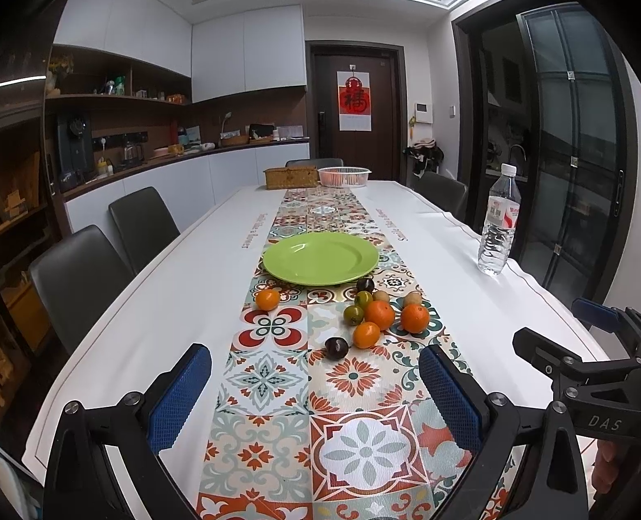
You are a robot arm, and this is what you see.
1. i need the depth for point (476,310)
It's roughly 0.344 m from the lens.
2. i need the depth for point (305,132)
It's roughly 2.180 m from the lens.
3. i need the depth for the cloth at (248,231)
It's roughly 0.690 m from the lens.
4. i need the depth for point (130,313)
It's roughly 0.359 m from the lens.
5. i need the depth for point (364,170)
It's roughly 1.262 m from the lens.
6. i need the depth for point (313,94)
It's roughly 2.110 m from the lens.
